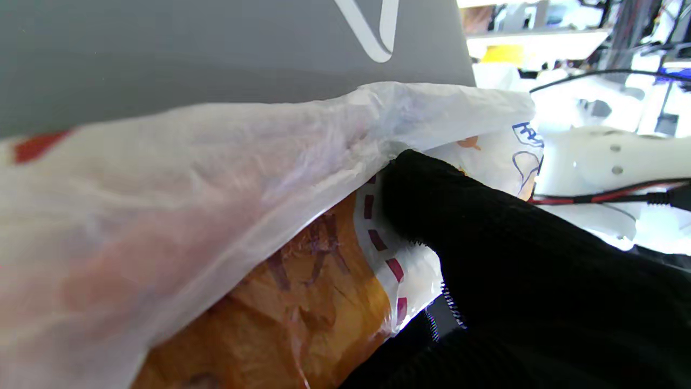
Depth estimate for the spot at [671, 175], please. Use a full sentence.
Answer: The camera's distance to the spot at [671, 175] comes out to 21.3 centimetres.
From the camera, how far is the spot at [618, 153]? Use a full sentence.
Answer: The distance between the lens and the spot at [618, 153] is 23.5 centimetres.
How far is it from the spot at [659, 210] over to the spot at [671, 175]? Use a full sentence.
Answer: Going straight from the spot at [659, 210] to the spot at [671, 175] covers 2.7 centimetres.
please estimate depth for the spot at [611, 144]
Use a full sentence.
Answer: In camera coordinates, the spot at [611, 144] has a depth of 23.9 centimetres.
